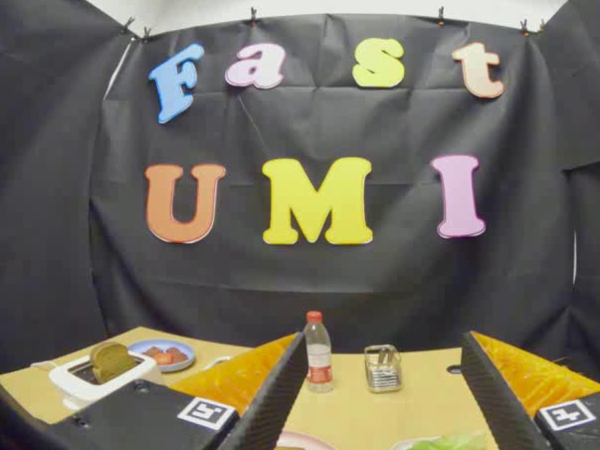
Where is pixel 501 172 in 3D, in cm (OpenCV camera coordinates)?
(66.6, -19.5, 90.4)

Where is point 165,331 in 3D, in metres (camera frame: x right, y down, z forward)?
(-0.532, 0.449, 1.058)

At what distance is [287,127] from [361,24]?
22.79 inches

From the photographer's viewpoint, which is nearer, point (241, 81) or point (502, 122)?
point (502, 122)

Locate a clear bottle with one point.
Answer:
(317, 352)

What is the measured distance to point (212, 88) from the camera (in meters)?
1.113

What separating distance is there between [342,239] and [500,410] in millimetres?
953

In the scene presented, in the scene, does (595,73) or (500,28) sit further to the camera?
(500,28)

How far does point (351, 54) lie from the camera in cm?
103.0

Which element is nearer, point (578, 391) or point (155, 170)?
point (578, 391)

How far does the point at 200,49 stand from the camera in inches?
44.30

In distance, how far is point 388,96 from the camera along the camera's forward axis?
1.004 metres

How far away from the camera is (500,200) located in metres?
0.909

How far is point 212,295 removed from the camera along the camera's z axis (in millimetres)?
1057

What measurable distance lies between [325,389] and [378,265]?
1.657 ft

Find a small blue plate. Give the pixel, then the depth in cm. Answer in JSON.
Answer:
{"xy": [165, 354], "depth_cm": 76.0}

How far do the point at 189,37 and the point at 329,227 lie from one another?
114.5cm

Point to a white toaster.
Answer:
(96, 379)

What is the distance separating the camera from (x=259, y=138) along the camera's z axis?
3.536ft

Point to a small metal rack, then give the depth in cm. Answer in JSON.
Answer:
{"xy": [382, 367], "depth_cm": 64.1}

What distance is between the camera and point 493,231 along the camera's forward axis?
0.919m
